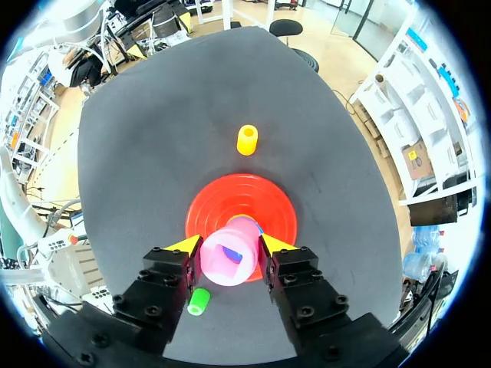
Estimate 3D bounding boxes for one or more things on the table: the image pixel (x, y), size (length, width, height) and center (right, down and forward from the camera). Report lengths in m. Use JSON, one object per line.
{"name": "yellow cylinder", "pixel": [248, 136], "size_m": [0.028, 0.027, 0.052], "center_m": [0.003, -0.065, 0.245]}

